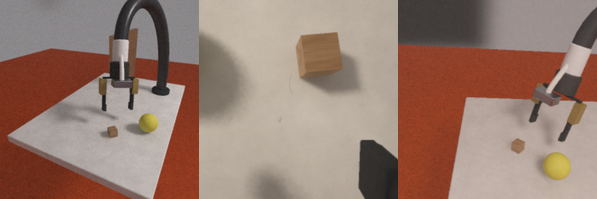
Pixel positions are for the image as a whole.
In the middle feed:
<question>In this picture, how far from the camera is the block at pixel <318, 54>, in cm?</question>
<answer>Approx. 14 centimetres.</answer>
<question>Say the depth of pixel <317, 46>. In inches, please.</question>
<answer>Approx. 5 inches.</answer>
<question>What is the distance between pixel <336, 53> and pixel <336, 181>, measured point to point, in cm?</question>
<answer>Approx. 10 centimetres.</answer>
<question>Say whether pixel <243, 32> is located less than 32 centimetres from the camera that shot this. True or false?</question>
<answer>True.</answer>
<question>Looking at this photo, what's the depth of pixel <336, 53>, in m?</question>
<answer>Approx. 0.14 metres.</answer>
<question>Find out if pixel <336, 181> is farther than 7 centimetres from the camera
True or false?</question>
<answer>True.</answer>
